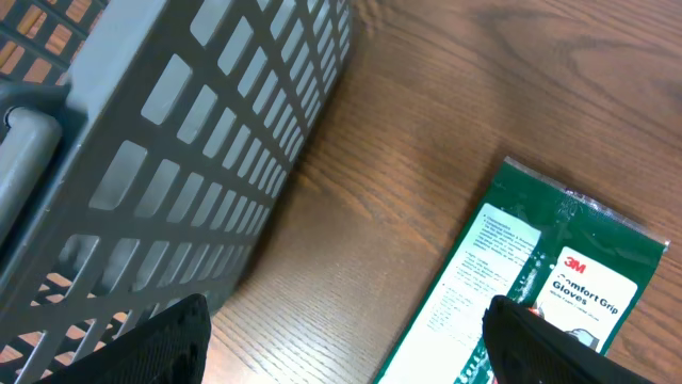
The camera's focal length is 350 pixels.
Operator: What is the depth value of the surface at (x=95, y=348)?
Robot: 0.172 m
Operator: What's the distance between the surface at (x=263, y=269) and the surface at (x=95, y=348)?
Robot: 0.182 m
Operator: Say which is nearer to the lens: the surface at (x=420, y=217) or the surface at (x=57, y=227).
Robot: the surface at (x=57, y=227)
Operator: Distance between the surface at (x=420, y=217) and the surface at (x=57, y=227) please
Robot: 0.284 m
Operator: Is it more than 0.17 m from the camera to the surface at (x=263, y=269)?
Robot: yes
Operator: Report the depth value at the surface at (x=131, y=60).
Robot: 0.109 m
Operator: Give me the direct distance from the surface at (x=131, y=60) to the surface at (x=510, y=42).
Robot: 0.376 m
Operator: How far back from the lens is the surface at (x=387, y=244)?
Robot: 0.338 m
